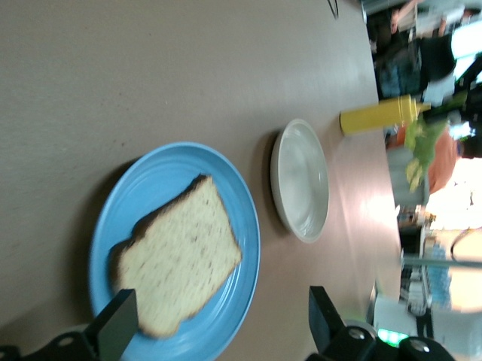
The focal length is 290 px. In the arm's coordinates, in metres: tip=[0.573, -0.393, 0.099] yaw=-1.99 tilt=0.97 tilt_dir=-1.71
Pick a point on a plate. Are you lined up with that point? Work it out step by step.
Plate: pixel (151, 181)
Going straight down, the gripper lands at: (127, 278)
Error right in the picture: about 0.025 m
Error up in the picture: about 0.078 m
Picture right, in the arm's axes = (cos(yaw), sin(yaw)) = (cos(-1.99), sin(-1.99)) = (-0.407, -0.913)
Picture up, in the arm's axes = (-sin(yaw), cos(yaw)) = (0.913, -0.407)
Move = error right * picture right + error up * picture up = 0.025 * (-0.407, -0.913) + 0.078 * (0.913, -0.407) = (0.061, -0.055) m
New position = tip + move = (0.573, -0.393) + (0.061, -0.055) = (0.634, -0.448) m
Distance to move = sqrt(0.061^2 + (-0.055)^2) = 0.082 m
Lined up (within 0.02 m)? 0.082 >= 0.02, so no
